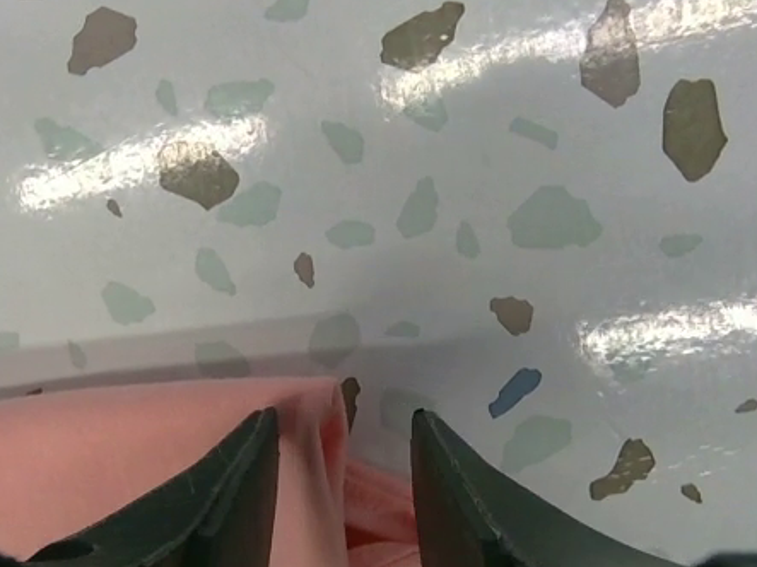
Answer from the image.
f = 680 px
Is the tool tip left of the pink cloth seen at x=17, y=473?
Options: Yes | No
No
